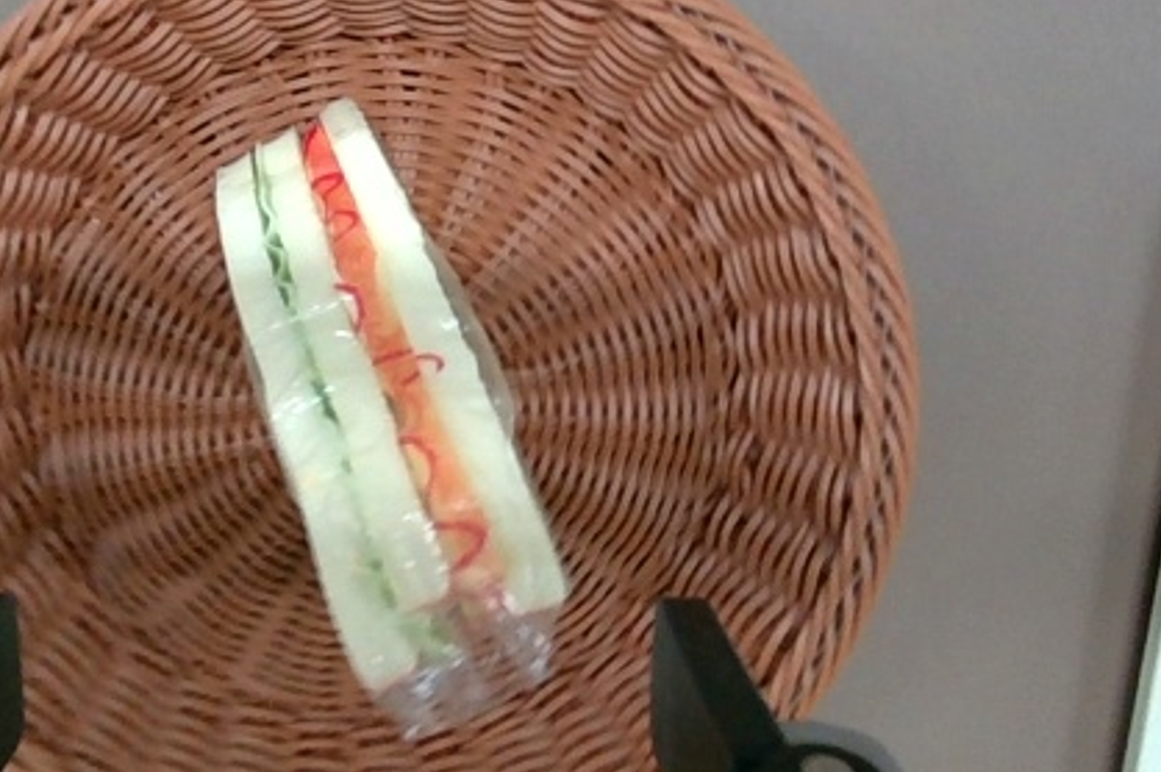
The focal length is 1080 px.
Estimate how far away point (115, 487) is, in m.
0.334
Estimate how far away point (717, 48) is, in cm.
27.2
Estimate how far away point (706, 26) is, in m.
0.274
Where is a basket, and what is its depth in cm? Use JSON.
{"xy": [54, 143], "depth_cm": 29.8}
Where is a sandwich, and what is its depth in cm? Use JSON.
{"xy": [376, 401], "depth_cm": 24.5}
